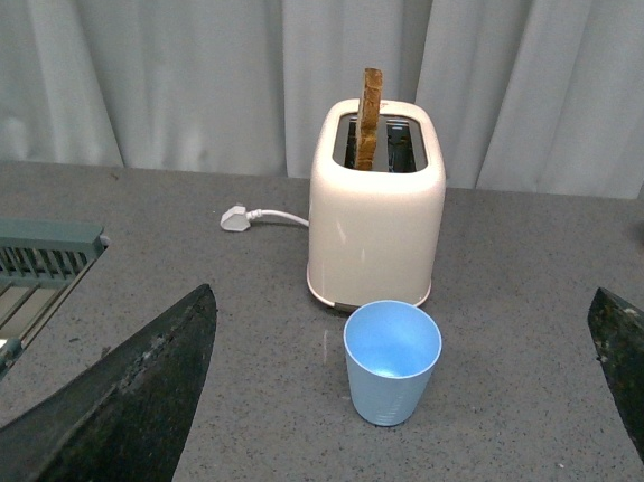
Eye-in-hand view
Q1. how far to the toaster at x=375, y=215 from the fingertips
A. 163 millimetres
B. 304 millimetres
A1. B

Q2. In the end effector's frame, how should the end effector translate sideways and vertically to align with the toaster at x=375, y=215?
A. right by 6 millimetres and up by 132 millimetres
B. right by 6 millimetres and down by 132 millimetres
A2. B

